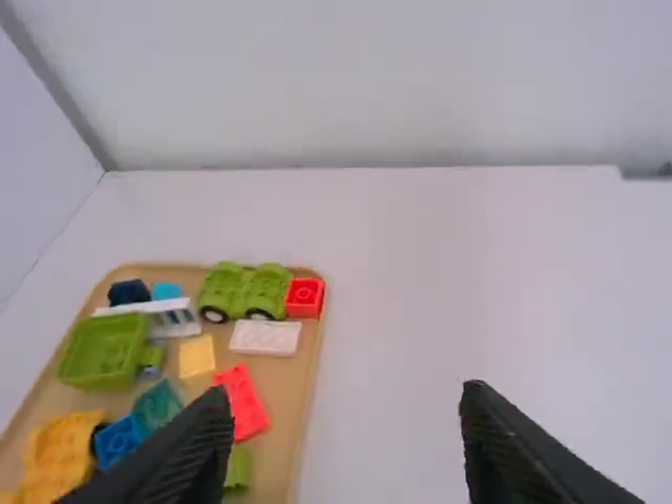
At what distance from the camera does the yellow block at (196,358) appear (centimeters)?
37.3 centimeters
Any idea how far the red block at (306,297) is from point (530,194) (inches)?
11.6 inches
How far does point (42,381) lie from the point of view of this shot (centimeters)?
39.6 centimeters
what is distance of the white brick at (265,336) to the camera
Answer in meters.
0.387 meters
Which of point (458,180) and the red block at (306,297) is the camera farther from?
Point (458,180)
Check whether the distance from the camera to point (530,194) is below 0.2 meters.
No
